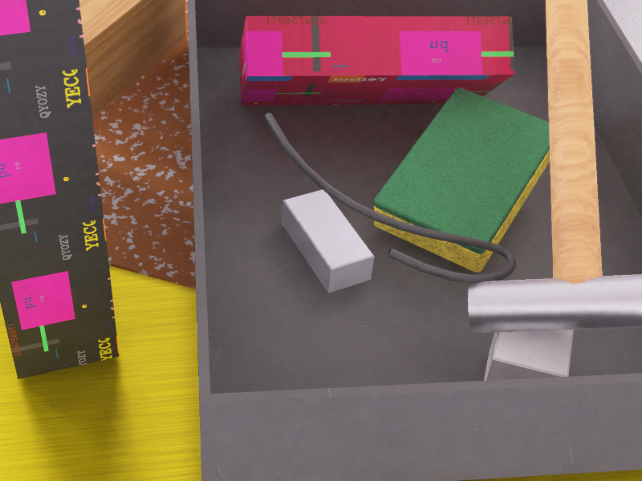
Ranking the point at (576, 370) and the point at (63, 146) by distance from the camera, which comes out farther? the point at (576, 370)
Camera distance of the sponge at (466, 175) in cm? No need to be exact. approx. 60 cm
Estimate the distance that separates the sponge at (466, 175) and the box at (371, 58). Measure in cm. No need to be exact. approx. 10 cm
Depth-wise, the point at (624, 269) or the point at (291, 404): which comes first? the point at (291, 404)
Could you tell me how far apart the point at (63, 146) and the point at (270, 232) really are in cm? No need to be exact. approx. 20 cm
